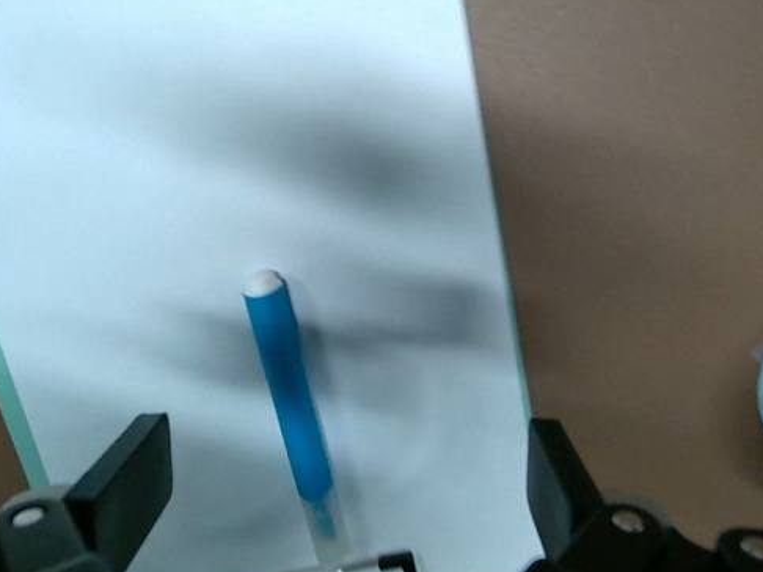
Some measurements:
Operator: For the fingers to point straight at the white paper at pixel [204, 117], how much horizontal and vertical travel is needed? Use a full sentence.
Robot: Relative to where the gripper currently aims, the white paper lies 6.0 centimeters to the left and 8.7 centimeters up.
Operator: what's the forward distance to the white paper from the fingertips along the approach axis
Use a full sentence.
Robot: The forward distance from the fingertips along the gripper's axis to the white paper is 7.7 centimeters.
